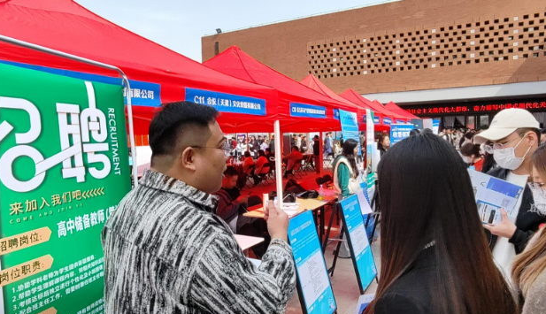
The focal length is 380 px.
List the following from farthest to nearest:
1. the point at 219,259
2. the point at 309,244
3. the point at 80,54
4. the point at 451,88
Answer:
the point at 451,88 > the point at 309,244 > the point at 80,54 > the point at 219,259

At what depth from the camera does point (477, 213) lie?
926mm

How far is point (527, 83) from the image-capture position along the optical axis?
21962 millimetres

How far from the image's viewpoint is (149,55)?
3.09 meters

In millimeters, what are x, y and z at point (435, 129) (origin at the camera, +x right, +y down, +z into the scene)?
(6803, -1143, 15471)

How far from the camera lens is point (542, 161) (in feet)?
4.80

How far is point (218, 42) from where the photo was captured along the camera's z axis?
35.6 meters

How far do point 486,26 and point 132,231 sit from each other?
27.1 m

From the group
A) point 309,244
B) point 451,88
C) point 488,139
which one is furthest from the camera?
point 451,88

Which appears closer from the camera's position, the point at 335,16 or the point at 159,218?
the point at 159,218

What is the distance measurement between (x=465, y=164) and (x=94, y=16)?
324 cm

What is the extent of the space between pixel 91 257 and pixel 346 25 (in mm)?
28671

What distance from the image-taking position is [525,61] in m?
22.2

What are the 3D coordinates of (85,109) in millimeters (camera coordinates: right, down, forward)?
(-837, -213, 1723)

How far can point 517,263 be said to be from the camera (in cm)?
160

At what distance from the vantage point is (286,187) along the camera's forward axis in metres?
8.45

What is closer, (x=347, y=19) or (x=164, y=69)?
(x=164, y=69)

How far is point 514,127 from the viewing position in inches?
104

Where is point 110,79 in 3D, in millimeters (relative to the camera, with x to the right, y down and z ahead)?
(-885, -423, 2099)

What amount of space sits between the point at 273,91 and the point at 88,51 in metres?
2.05

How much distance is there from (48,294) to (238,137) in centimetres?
2714

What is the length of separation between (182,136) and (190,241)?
374mm

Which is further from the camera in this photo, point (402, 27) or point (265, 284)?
point (402, 27)
